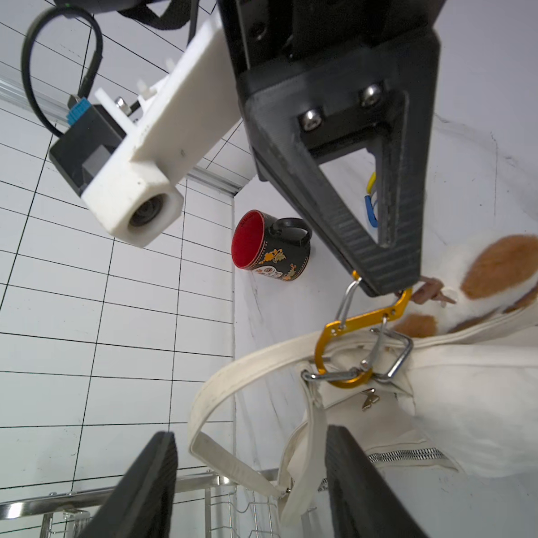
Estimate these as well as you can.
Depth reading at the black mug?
roughly 490 mm
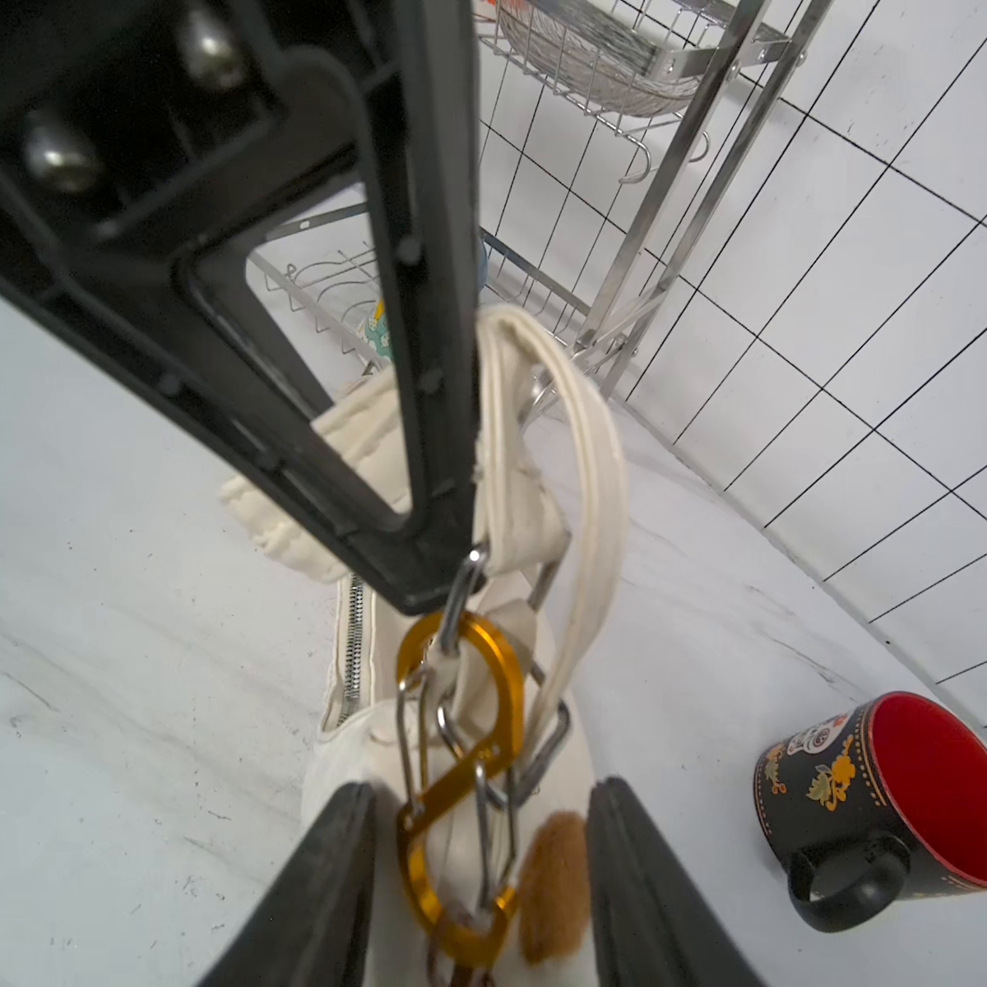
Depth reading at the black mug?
roughly 316 mm
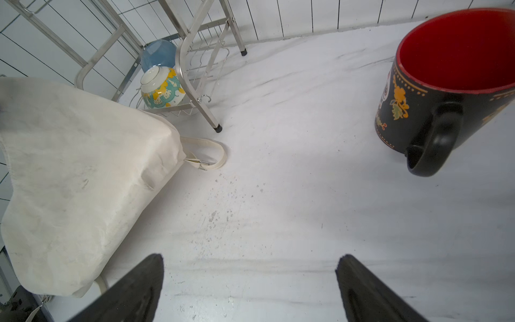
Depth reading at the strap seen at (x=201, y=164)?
roughly 363 mm
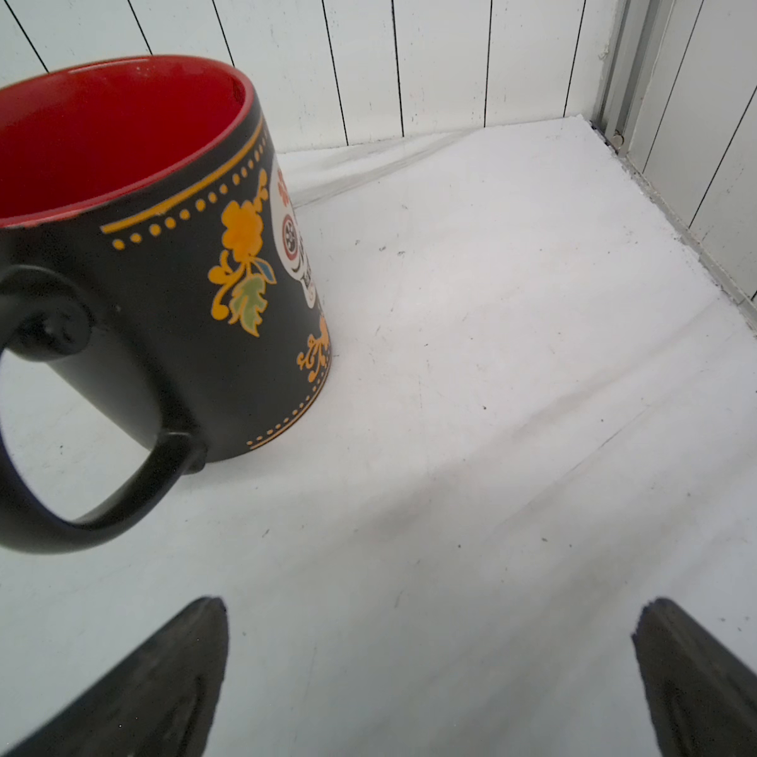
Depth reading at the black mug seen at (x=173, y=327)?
roughly 125 mm
